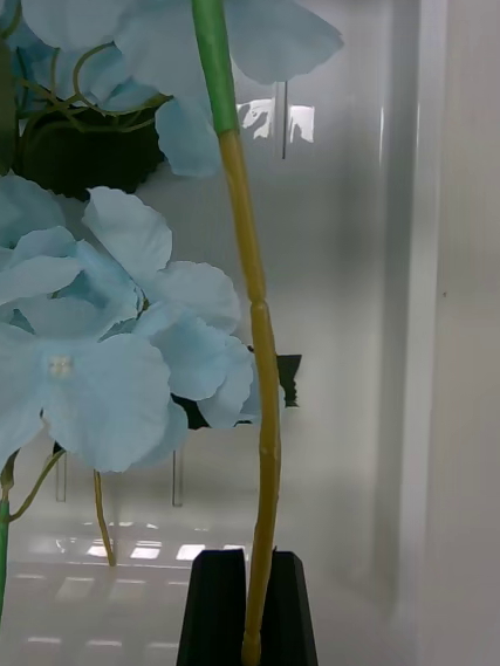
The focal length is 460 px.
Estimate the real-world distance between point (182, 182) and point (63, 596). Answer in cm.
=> 20.9 centimetres
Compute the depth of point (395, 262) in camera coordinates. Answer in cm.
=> 21.9 centimetres
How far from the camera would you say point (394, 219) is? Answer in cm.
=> 22.1 centimetres
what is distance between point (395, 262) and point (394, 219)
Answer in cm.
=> 2.1 centimetres
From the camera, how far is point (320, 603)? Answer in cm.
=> 21.2 centimetres
